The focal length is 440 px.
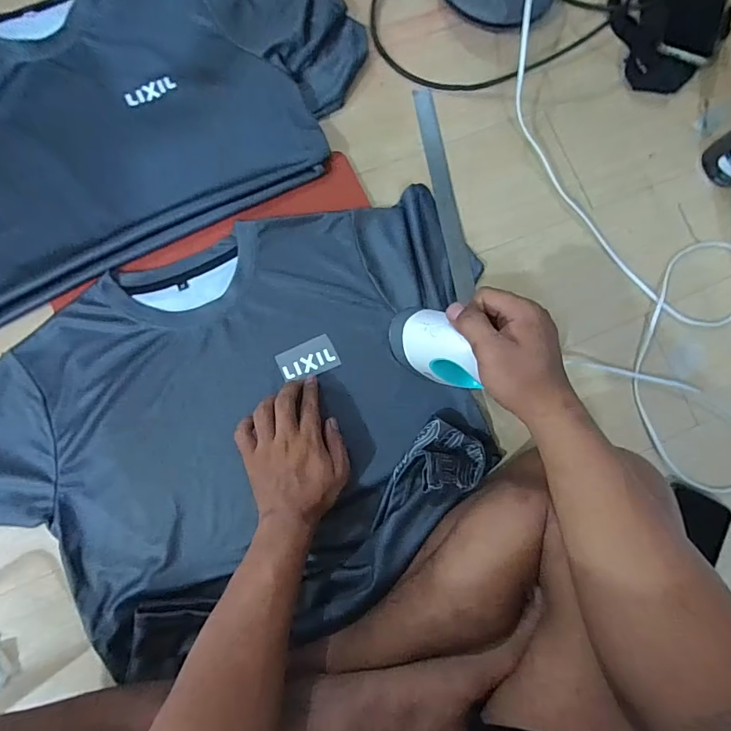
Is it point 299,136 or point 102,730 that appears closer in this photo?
point 102,730

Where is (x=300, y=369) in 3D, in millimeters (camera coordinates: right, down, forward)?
(-75, 5, 514)

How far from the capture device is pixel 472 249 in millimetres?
558

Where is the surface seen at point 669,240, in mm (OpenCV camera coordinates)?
(403, -166, 589)

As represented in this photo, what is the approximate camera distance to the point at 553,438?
1.123 ft

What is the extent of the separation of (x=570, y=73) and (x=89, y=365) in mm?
715

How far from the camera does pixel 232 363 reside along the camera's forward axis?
1.668 ft

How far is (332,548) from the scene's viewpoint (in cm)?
48.7

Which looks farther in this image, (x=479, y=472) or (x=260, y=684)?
(x=479, y=472)

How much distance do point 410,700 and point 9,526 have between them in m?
0.451

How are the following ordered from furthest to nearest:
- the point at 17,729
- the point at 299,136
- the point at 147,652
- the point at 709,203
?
the point at 709,203
the point at 299,136
the point at 147,652
the point at 17,729

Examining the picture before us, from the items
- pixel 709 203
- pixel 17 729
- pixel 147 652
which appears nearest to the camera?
pixel 17 729

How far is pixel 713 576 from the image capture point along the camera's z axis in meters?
0.315

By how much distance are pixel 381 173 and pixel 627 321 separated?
0.365 metres

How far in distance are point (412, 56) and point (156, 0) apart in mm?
321

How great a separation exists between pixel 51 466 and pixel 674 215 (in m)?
0.817

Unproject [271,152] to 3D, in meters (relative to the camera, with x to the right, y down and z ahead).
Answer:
(-0.114, -0.258, 0.539)

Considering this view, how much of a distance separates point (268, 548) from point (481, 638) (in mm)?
206

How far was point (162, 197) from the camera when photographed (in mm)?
543

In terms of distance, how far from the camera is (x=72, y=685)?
1.519ft

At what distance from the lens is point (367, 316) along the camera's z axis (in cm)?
52.7

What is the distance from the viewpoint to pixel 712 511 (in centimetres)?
52.4
